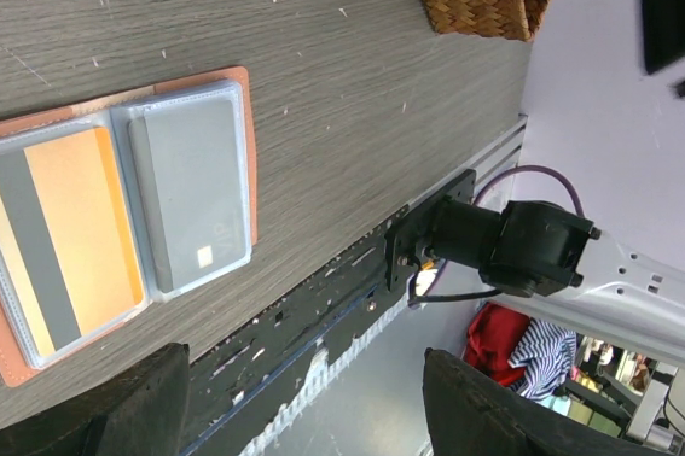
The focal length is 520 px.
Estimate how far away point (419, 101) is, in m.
0.453
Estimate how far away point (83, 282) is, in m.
0.221
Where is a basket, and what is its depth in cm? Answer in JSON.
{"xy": [503, 18], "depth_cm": 37.4}
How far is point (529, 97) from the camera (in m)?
0.724
